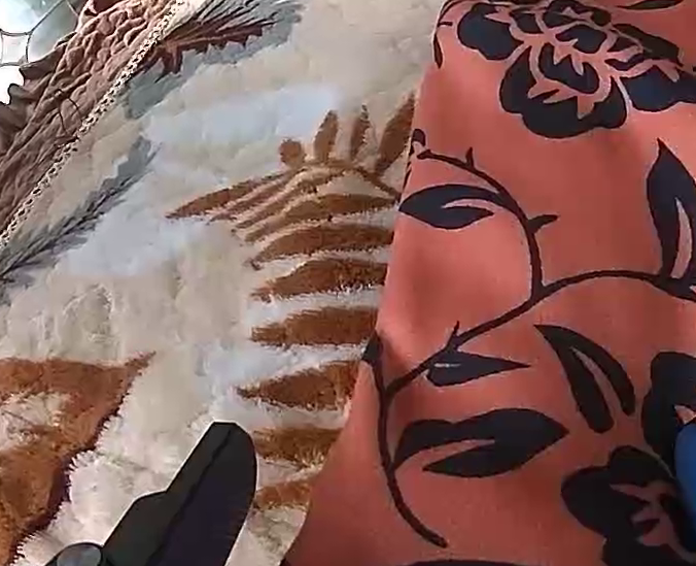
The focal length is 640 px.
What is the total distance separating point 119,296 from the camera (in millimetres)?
231

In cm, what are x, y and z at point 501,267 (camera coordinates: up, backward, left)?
(0.3, -12.8, -3.2)

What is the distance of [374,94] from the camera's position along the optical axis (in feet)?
0.770

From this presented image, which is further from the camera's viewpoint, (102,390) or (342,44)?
(342,44)

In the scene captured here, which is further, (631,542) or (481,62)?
(481,62)

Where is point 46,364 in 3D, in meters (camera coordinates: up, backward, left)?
(-0.031, -0.222, 0.116)

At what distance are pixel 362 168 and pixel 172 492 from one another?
0.462ft

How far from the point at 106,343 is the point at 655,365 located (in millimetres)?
182

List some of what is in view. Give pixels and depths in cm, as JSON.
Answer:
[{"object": "fleece leaf-print blanket", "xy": [132, 210], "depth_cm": 26.6}]

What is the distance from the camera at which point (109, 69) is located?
39.5 centimetres

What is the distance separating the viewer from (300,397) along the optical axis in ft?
0.543

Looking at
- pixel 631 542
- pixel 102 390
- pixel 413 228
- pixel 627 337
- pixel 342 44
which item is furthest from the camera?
pixel 342 44

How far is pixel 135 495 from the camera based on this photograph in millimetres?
160

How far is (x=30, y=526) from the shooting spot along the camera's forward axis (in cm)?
17.6

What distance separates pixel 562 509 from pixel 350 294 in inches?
3.84

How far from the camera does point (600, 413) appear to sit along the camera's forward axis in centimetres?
10.3

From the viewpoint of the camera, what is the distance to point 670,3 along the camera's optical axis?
0.576 ft

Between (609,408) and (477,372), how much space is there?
2.6 cm
